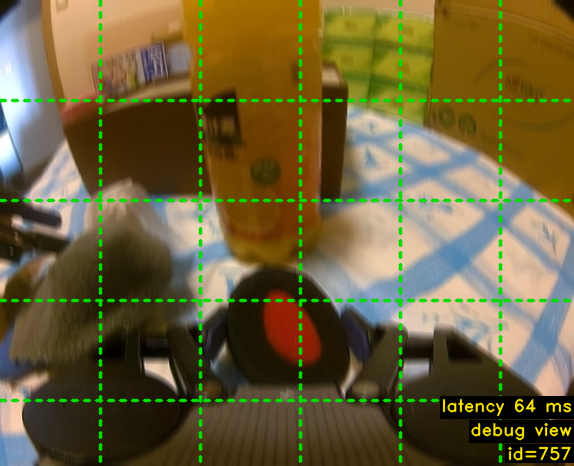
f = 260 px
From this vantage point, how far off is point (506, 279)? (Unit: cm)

17.8

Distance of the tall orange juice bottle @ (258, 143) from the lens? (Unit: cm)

14.3

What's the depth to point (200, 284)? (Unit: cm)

19.5

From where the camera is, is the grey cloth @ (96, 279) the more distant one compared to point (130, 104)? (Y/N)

N

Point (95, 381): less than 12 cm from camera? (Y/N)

Y

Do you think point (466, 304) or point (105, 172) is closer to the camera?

point (466, 304)

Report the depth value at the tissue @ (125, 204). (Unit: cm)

15.1

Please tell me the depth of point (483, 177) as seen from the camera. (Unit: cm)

30.4

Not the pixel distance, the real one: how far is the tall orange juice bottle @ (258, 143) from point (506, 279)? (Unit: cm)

23.1

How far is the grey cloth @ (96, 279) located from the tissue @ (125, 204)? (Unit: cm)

5.5

